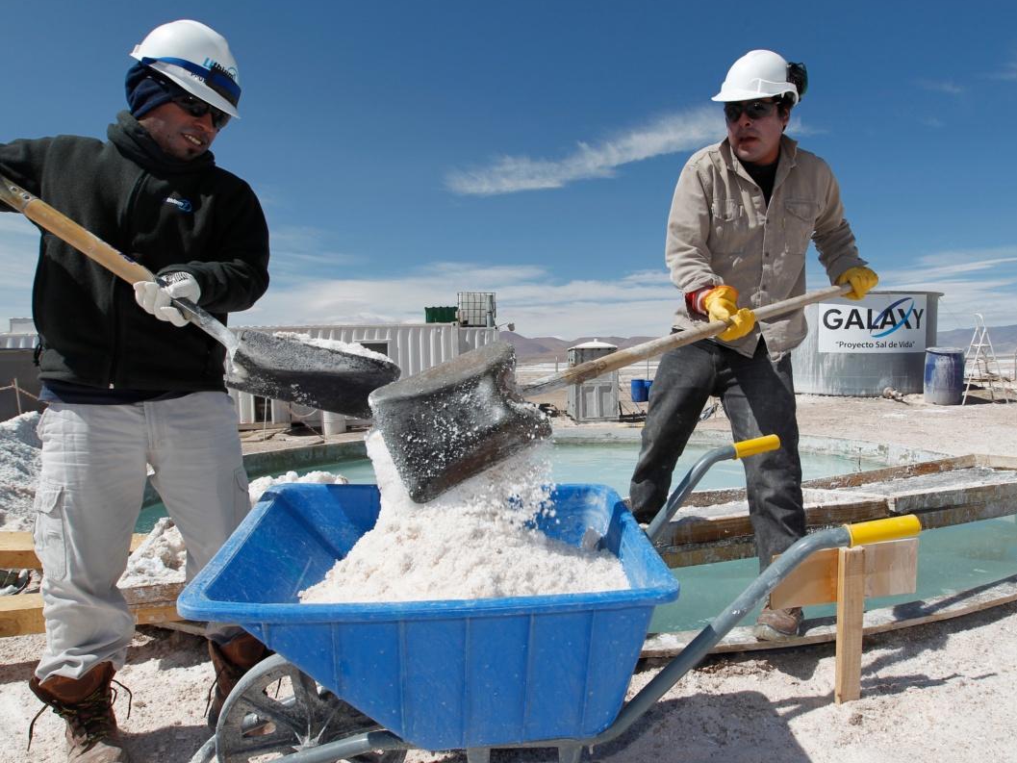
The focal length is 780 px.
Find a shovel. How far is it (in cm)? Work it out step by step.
Position in the image: (493, 405)
Edge pixels: (386, 444), (847, 284)
Size in pixels = √((847 − 386)² + (444 − 284)²) = 488 px
Physical size ≈ 102.8 cm
Distance from the camera = focal length × physical size / size in pixels = 780 × 102.8 / 488 = 164.3 cm
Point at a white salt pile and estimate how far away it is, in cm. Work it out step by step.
Position in the image: (464, 543)
Edge pixels: (300, 594), (617, 559)
Size in pixels = √((617 − 300)² + (594 − 559)²) = 319 px
Physical size ≈ 65.7 cm
Distance from the camera = focal length × physical size / size in pixels = 780 × 65.7 / 319 = 160.6 cm
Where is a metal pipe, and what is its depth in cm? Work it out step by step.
Position in the image: (723, 627)
Edge pixels: (589, 745), (843, 525)
Size in pixels = √((843 − 589)² + (745 − 525)²) = 336 px
Physical size ≈ 65.4 cm
Distance from the camera = focal length × physical size / size in pixels = 780 × 65.4 / 336 = 151.8 cm
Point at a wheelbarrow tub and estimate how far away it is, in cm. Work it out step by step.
Position in the image: (440, 639)
Edge pixels: (190, 583), (634, 656)
Size in pixels = √((634 − 190)² + (656 − 583)²) = 450 px
Physical size ≈ 76.4 cm
Distance from the camera = focal length × physical size / size in pixels = 780 × 76.4 / 450 = 132.4 cm
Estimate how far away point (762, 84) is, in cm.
229.0
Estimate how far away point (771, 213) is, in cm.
246.2
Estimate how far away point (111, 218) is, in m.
1.852
